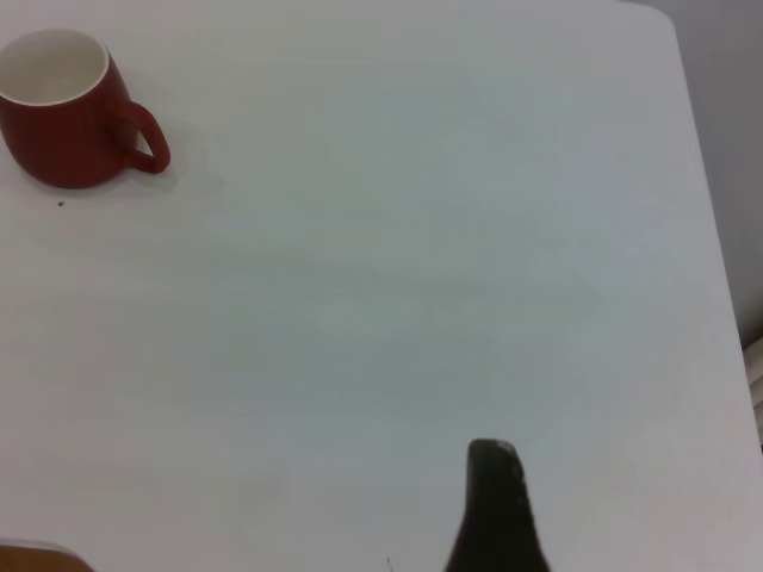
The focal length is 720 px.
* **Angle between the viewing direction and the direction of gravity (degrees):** 31
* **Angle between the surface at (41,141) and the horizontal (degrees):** 88
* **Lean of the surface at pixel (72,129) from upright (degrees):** 1
